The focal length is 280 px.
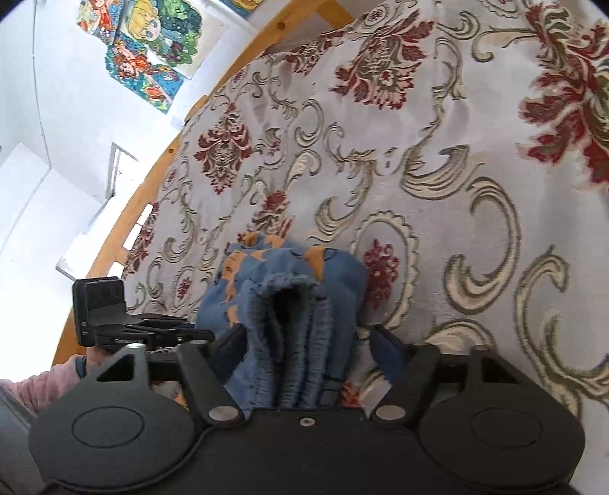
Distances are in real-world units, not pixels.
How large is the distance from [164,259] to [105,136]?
1.234 meters

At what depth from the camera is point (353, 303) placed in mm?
152

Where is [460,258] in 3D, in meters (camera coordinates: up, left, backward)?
(0.002, -0.080, -0.134)

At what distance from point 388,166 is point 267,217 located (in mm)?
207

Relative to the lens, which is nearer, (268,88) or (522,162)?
(522,162)

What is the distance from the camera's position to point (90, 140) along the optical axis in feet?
3.855

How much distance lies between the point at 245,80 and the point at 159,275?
0.435m

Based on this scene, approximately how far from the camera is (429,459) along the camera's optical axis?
0.133 feet

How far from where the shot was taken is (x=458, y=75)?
0.182 meters

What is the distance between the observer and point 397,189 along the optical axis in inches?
7.59

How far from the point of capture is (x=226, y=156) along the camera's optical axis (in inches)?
20.34

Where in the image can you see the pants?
(289,304)

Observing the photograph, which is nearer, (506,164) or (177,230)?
(506,164)

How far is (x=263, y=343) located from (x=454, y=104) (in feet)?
0.742

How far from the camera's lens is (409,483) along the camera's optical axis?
0.035 m

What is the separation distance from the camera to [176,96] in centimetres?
81.3

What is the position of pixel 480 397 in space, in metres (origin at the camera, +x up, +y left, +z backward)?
(-0.033, -0.043, -0.055)

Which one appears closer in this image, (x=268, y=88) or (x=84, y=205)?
(x=268, y=88)
